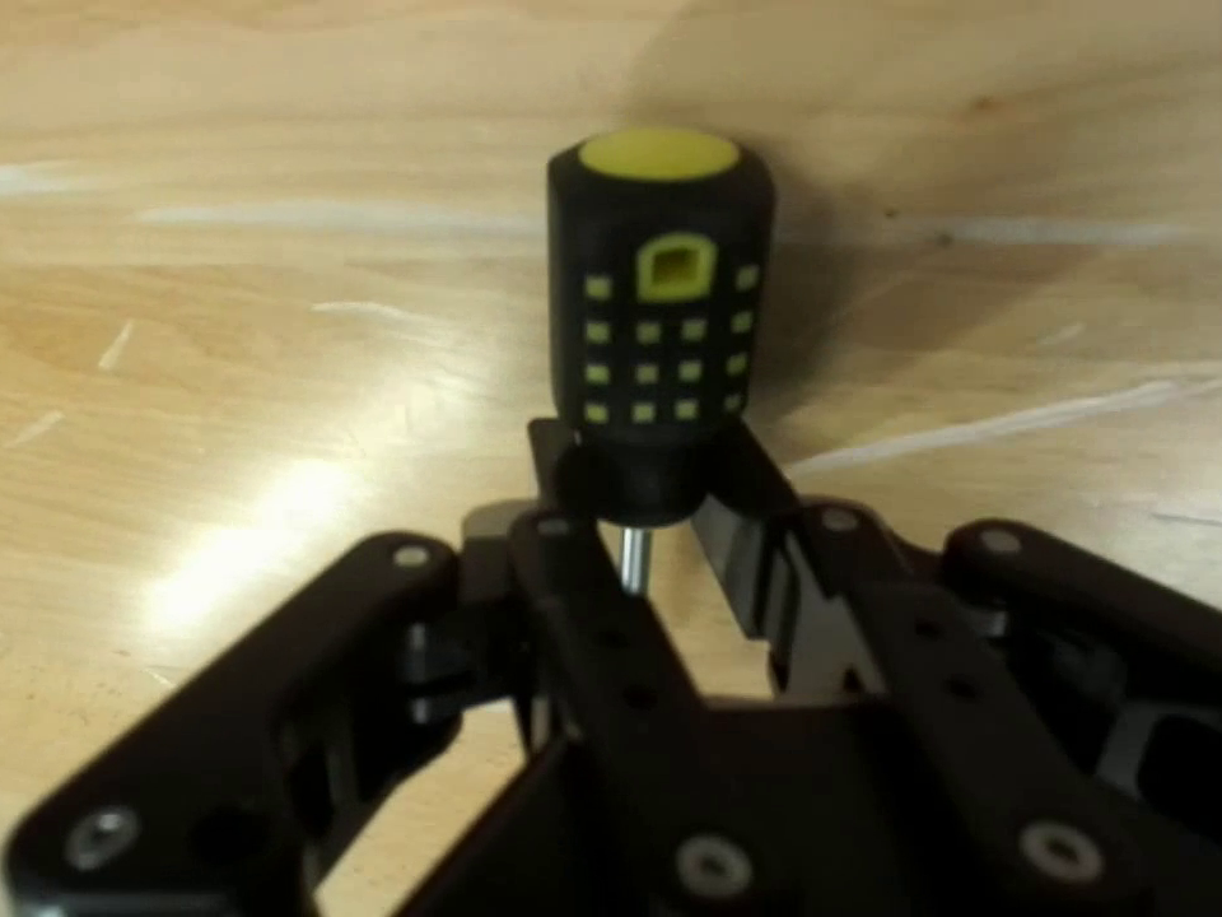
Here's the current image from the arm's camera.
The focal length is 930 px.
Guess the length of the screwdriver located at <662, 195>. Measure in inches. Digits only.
2.5

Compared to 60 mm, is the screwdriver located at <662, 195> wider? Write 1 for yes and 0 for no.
0

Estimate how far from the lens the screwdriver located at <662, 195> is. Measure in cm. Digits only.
12.7

